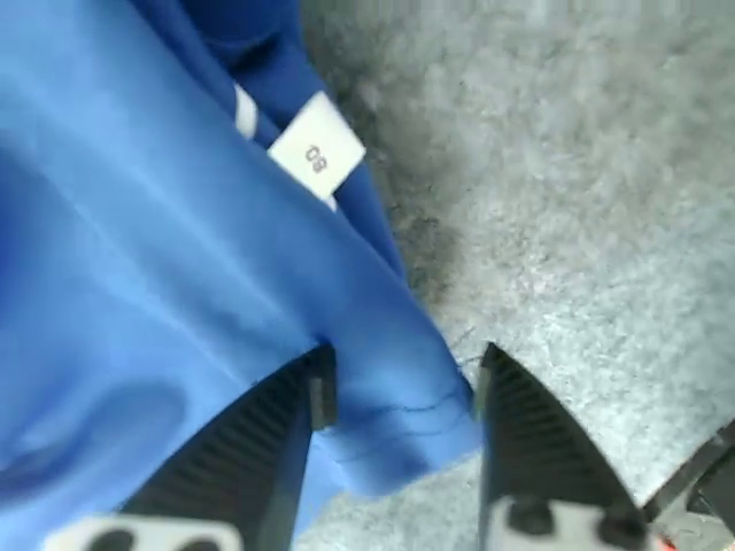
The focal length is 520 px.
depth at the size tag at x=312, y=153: 11 centimeters
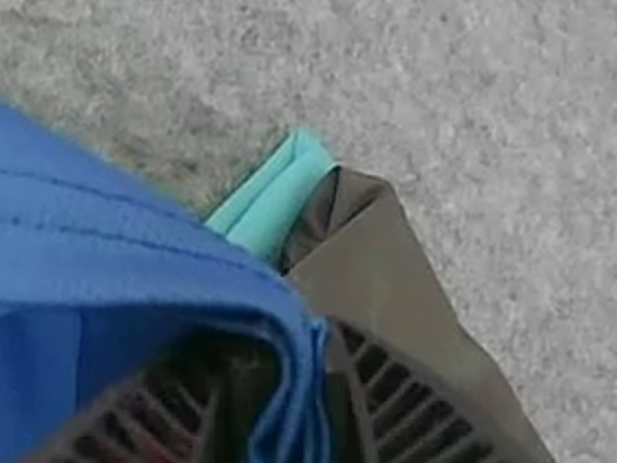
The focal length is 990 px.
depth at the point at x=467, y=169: 37 centimeters
